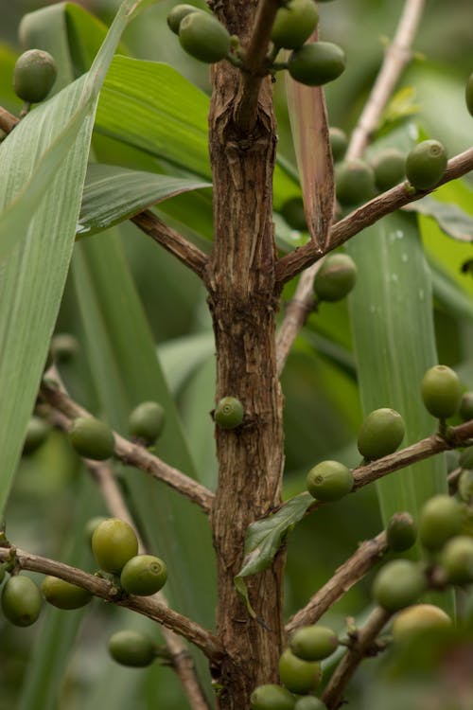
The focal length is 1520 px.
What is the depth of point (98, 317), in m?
0.532
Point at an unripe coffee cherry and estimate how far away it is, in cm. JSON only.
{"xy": [317, 63], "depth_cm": 35.8}
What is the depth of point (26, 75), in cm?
42.3
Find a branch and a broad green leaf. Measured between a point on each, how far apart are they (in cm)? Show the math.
Branch: pixel (134, 452), depth ≈ 45.2 cm
Broad green leaf: pixel (124, 194), depth ≈ 42.2 cm
Difference in the image plane ≈ 7.3 cm
Depth difference = 45.2 - 42.2 = 3.0 cm
Total distance = √(difference in the image plane² + depth difference²) = √(7.3² + 3.0²) = 7.9 cm
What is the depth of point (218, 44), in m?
0.351
